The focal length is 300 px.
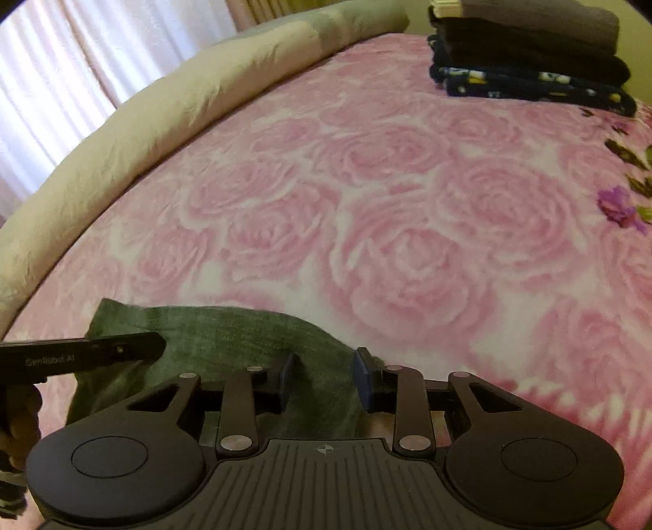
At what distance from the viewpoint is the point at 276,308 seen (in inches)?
8.24

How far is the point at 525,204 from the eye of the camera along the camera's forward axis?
0.644ft

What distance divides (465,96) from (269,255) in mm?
336

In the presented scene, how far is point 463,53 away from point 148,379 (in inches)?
19.06

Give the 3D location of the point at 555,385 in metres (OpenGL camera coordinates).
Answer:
(0.124, -0.056, -0.124)

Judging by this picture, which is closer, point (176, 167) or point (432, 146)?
point (432, 146)

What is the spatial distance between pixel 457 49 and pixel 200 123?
17.93 inches

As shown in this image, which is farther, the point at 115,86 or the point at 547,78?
the point at 115,86

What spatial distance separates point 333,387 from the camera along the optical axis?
0.457ft

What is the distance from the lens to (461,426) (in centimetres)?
6.8

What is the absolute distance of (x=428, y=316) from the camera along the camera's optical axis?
0.569ft

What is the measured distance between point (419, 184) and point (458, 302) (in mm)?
118

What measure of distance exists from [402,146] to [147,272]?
0.302 m

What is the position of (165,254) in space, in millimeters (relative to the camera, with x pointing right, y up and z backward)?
(-175, 32, -297)

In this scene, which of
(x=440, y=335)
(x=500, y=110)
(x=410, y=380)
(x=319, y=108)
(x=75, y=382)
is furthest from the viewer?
(x=319, y=108)

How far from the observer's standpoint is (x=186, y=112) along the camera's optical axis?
45.5 centimetres

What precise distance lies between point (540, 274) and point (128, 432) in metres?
0.219

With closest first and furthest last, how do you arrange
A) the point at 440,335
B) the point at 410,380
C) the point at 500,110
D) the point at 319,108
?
the point at 410,380 < the point at 440,335 < the point at 500,110 < the point at 319,108

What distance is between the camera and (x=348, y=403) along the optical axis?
13.5 cm

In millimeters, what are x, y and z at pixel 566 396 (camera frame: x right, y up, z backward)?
(130, -61, -118)

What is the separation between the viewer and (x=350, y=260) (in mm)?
215

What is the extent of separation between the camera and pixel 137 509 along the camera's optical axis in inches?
1.28

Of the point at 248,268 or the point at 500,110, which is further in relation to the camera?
the point at 500,110
